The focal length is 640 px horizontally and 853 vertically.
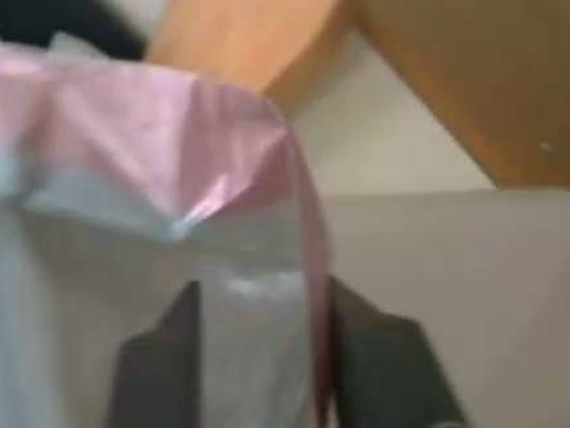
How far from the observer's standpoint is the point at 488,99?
372 mm

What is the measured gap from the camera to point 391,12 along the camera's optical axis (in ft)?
1.089

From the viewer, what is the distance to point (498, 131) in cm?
37.1

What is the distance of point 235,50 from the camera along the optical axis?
42.5cm

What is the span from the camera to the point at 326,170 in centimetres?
40.3

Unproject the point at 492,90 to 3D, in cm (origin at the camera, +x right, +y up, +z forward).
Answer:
(11.6, 5.2, 37.7)

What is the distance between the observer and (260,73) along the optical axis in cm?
35.9

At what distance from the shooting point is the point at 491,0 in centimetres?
40.4

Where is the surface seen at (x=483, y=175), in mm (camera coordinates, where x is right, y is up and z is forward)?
(112, 16, 377)

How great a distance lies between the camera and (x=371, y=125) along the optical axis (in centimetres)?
37.1

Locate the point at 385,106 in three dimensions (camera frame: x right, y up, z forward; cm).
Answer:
(5.4, 4.4, 36.0)

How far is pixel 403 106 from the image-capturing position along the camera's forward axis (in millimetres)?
356
